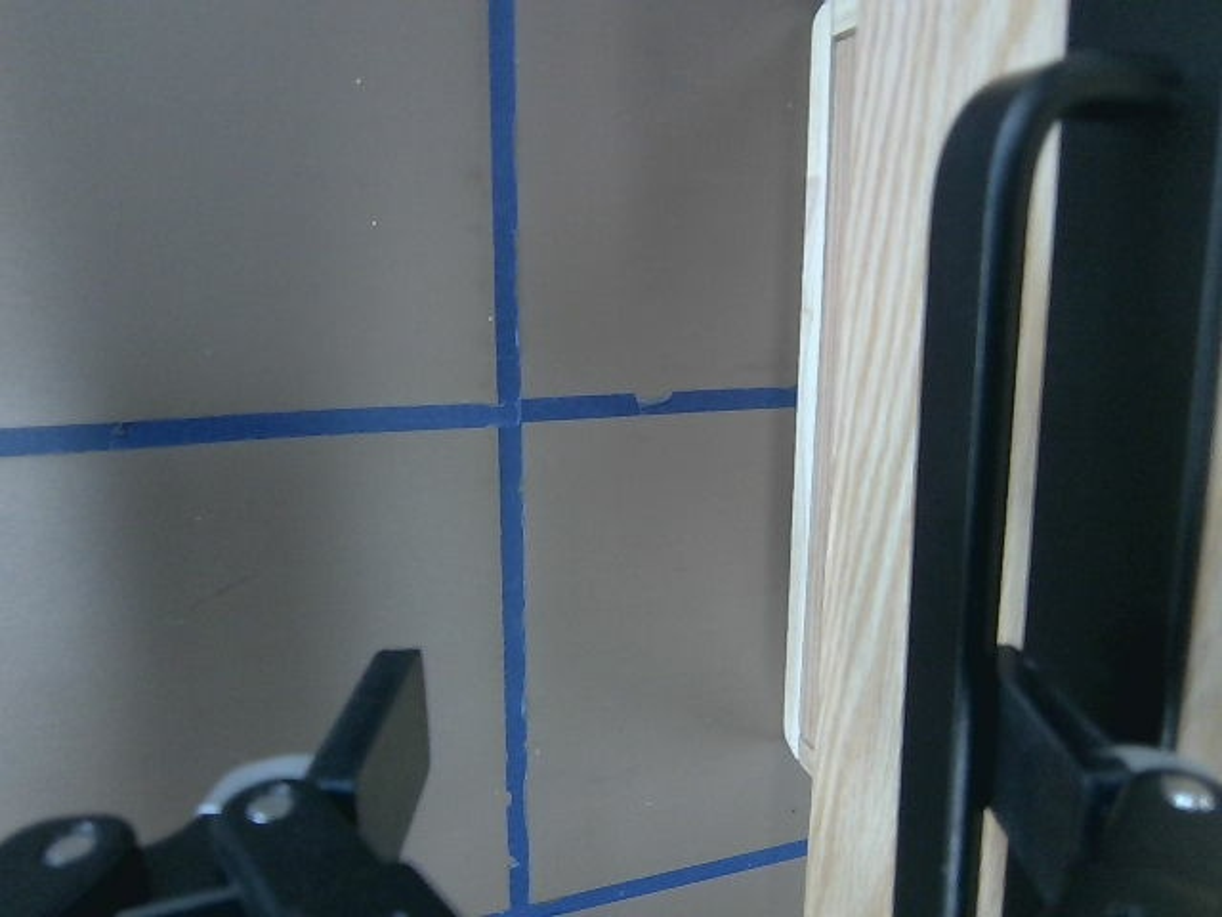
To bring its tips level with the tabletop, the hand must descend 212 millimetres.
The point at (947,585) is 243 millimetres above the tabletop.
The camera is 346 millimetres above the tabletop.
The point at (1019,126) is 242 millimetres above the tabletop.
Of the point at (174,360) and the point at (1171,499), the point at (1171,499) is higher.
